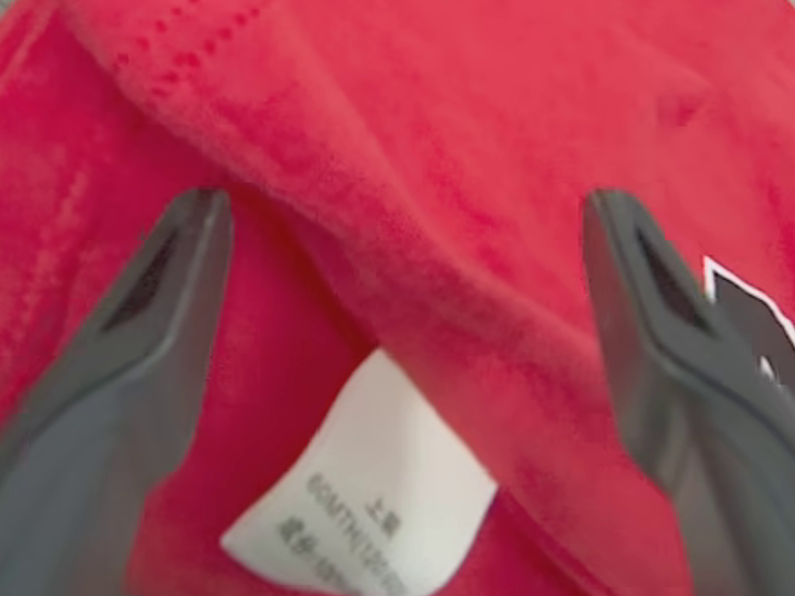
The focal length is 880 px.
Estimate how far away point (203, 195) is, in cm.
10.1
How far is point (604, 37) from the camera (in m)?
0.183
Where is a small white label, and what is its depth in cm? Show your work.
Position in the image: (358, 495)
Opposite edges: (309, 591), (443, 423)
Span in the image = √((443 − 309)² + (591 − 423)²) = 215 px
Physical span ≈ 2.5 cm
Distance = focal length × physical span / span in the image = 880 × 2.5 / 215 = 10.2 cm
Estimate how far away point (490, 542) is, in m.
0.124
